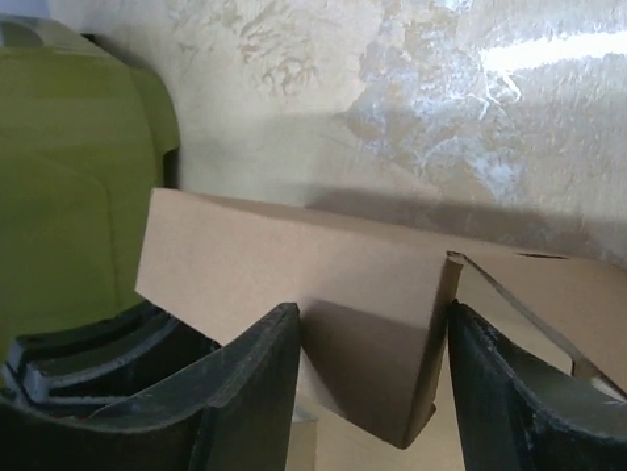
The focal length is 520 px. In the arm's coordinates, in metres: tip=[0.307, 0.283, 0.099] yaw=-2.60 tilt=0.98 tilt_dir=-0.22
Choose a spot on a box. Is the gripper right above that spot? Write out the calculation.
Box: pixel (372, 286)
Going straight down, the gripper lands at: (373, 313)
Error right in the image ≈ 0.009 m
Error up in the image ≈ 0.013 m
Image right, in the arm's axes = (cos(yaw), sin(yaw)) = (cos(-2.60), sin(-2.60)) = (-0.857, -0.516)
Image up, in the arm's axes = (-sin(yaw), cos(yaw)) = (0.516, -0.857)
Move = error right · image right + error up · image up = 0.009 · (-0.857, -0.516) + 0.013 · (0.516, -0.857) = (-0.001, -0.016) m
New position = tip + move = (0.307, 0.283) + (-0.001, -0.016) = (0.306, 0.267) m
Length of the move = √((-0.001)² + (-0.016)²) = 0.016 m
Lined up (within 0.02 m)? 0.016 < 0.02, so yes
